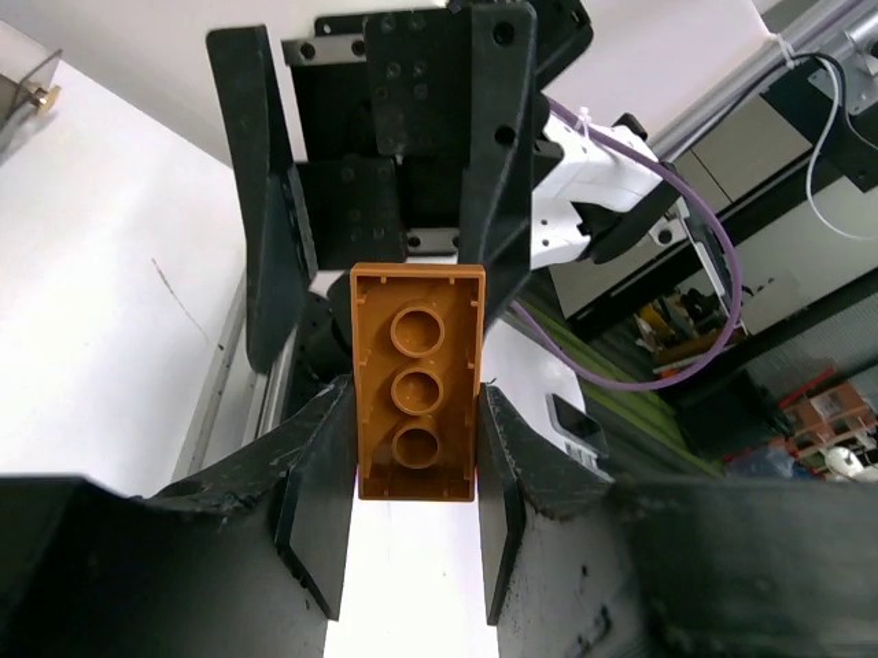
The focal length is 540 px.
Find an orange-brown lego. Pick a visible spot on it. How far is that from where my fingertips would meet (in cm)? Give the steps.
Where the fingertips would meet: pixel (416, 394), depth ~ 14.9 cm
Orange-brown lego: pixel (416, 314), depth ~ 13.2 cm
Forward = object depth - fingertip depth = 13.2 - 14.9 = -1.7 cm
Right of the fingertips ~ 0.1 cm
Down from the fingertips ~ -2.1 cm
Total distance = sqrt(forward**2 + right**2 + down**2) = sqrt((-1.7)**2 + 0.1**2 + (-2.1)**2) = 2.7 cm
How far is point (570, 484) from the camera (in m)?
0.078
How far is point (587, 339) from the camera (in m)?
3.686
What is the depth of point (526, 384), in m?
0.901
